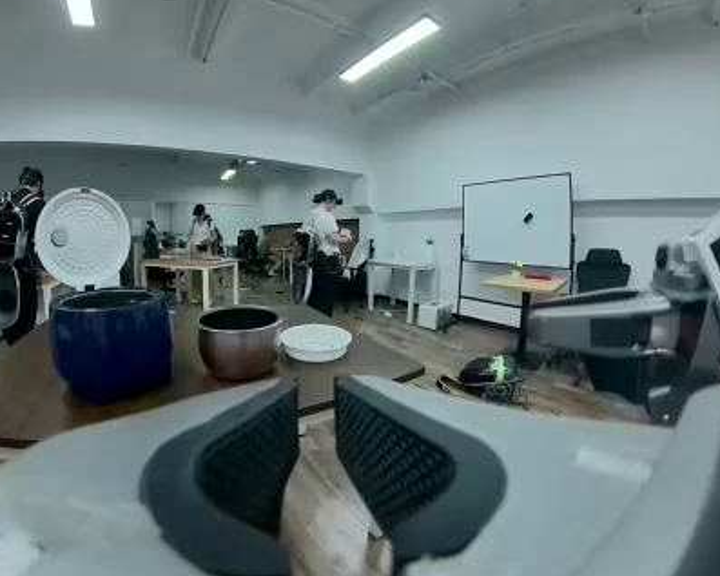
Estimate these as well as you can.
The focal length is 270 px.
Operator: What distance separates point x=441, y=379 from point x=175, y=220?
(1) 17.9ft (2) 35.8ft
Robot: 1
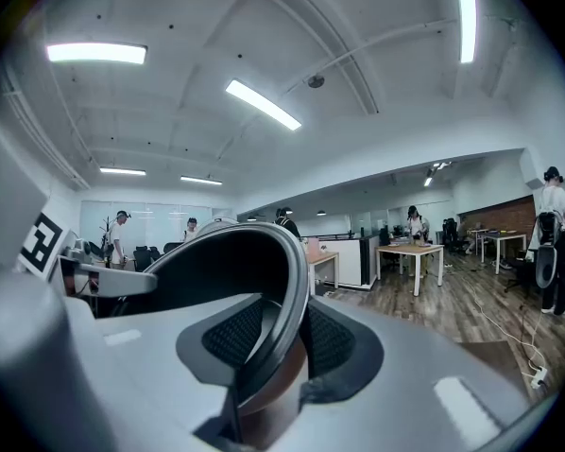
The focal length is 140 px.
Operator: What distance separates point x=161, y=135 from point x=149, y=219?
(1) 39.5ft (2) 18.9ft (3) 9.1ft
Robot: 3
